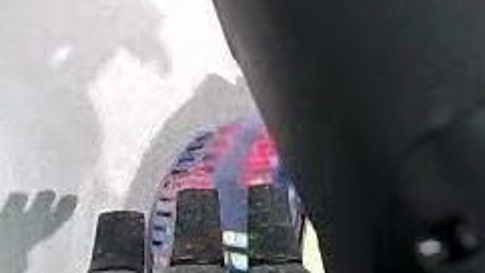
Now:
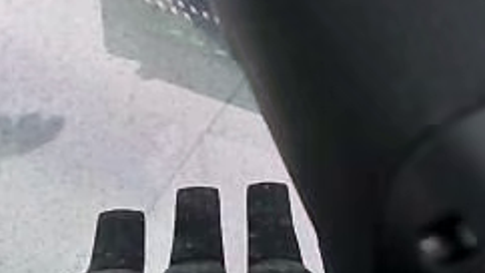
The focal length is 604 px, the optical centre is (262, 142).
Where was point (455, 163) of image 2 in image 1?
on the gripper
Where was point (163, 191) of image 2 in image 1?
out of view
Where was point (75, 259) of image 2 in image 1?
out of view
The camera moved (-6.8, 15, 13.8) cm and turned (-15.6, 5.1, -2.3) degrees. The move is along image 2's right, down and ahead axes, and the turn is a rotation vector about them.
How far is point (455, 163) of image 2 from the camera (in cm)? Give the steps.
Same point in image 1: it moves with the camera, so can't triangulate
Depth ≈ 5.2 cm
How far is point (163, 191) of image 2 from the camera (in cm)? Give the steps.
Same point in image 1: out of view, so can't triangulate
Depth ≈ 61.5 cm
